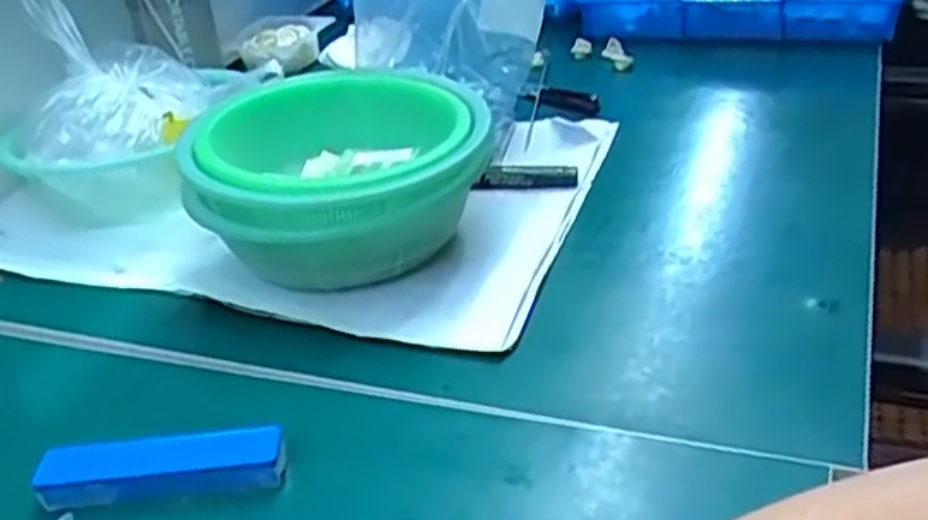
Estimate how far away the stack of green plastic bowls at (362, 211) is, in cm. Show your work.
Endpoints: (176, 159), (490, 159)
True size ≈ 20.4 cm
Size in pixels = 490 - 176 = 314 px
Focal length ≈ 910 px
Distance = focal length * true size / size in pixels = 910 * 20.4 / 314 = 59.1 cm
